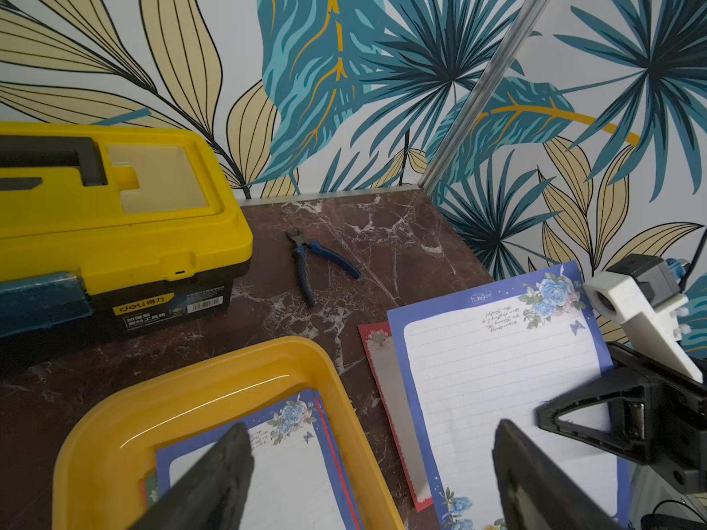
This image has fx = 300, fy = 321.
How far off is pixel column 44, row 247 from whoever took this picture?
Approximately 24.0 cm
Does pixel column 473, row 214 appear closer to the camera than pixel column 501, row 103 in this picture? True or false?
False
camera to pixel column 185, row 436 distance pls
Approximately 34.0 cm
Depth order question: does pixel column 435, row 114 come after pixel column 655, row 60 going away from the camera? True or false?
True
So how far away from us is pixel column 315, row 376 in this picture?
Approximately 39.8 cm
what is distance between pixel column 315, row 376 and pixel column 655, row 60
Approximately 74.2 cm
What's the as-the-crow-flies distance from pixel column 501, row 103 to pixel column 44, row 247?
Approximately 82.8 cm
